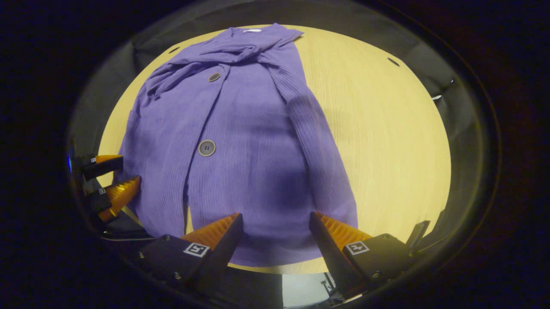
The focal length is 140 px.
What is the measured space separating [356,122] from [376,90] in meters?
0.113

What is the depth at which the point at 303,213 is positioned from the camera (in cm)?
12.1

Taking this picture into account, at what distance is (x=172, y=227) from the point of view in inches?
4.19

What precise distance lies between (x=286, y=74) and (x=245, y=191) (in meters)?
0.163

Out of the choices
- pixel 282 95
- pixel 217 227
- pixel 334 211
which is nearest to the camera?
pixel 217 227

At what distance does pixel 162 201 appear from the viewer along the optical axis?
0.107 metres

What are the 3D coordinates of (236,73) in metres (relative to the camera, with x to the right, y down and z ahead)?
(-0.055, -0.135, 0.154)

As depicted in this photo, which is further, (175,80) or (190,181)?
(175,80)

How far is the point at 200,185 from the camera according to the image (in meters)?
0.118

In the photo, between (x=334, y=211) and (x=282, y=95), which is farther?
(x=282, y=95)

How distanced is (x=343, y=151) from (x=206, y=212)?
0.158 meters

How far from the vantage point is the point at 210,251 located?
0.062 m

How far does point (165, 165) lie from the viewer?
0.381 feet

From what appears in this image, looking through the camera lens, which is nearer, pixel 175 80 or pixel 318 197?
pixel 318 197

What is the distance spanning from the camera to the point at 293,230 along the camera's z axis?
11.7 cm

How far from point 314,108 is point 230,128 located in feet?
0.292

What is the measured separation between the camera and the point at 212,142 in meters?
0.127

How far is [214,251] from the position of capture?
6.5 centimetres

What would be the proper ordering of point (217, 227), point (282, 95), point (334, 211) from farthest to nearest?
1. point (282, 95)
2. point (334, 211)
3. point (217, 227)

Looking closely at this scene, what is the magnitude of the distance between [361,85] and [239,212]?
0.882 ft

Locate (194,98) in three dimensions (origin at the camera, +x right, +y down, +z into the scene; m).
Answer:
(-0.106, -0.089, 0.141)

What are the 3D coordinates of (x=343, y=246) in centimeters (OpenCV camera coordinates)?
(4.5, 6.6, 6.5)

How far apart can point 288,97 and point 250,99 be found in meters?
0.042
